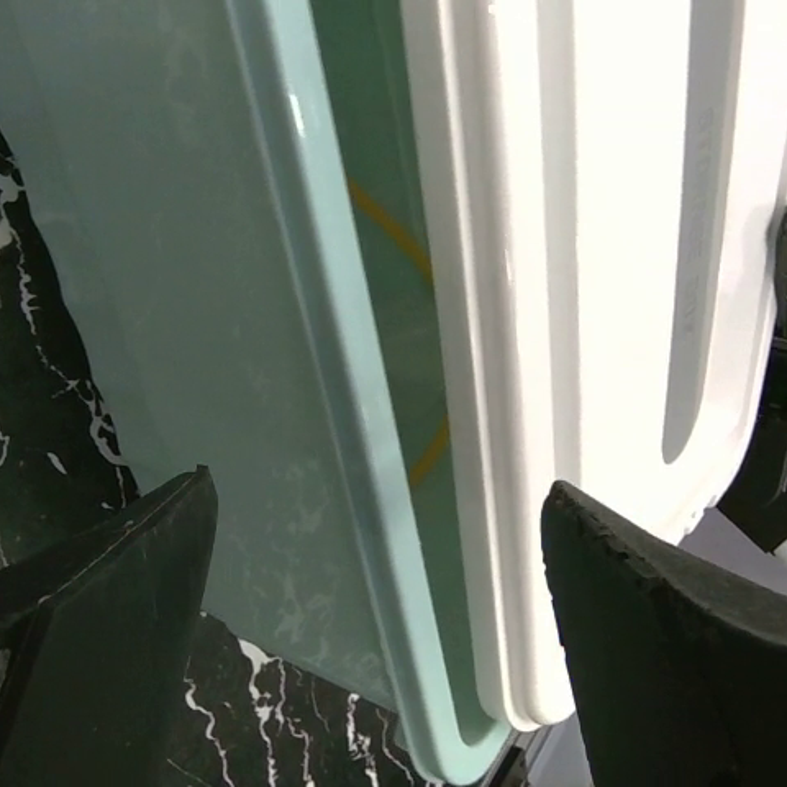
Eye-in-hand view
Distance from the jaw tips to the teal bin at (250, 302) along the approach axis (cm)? ~4 centimeters
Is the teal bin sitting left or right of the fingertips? left
